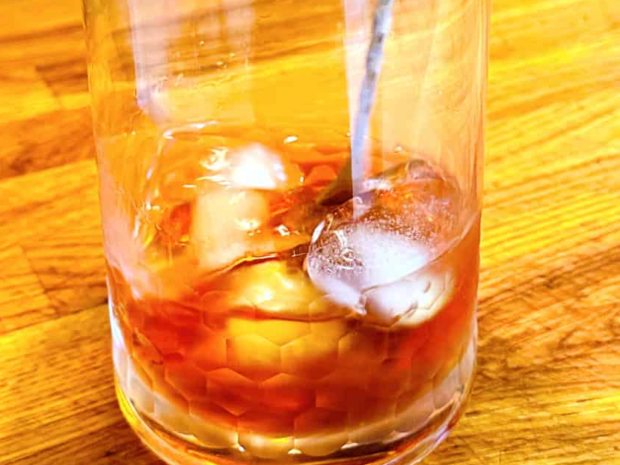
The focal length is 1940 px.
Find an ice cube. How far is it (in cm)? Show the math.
Pixel: (385, 256)
Edge pixels: (312, 281), (452, 226)
Size in the image = sqrt((452 - 312)^2 + (281 - 226)^2) = 150 px
True size: about 3.4 cm
Depth = focal length * true size / size in the image = 1940 * 3.4 / 150 = 44.0 cm
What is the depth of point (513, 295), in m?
0.512
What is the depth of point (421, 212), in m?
0.454
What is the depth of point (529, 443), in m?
0.459
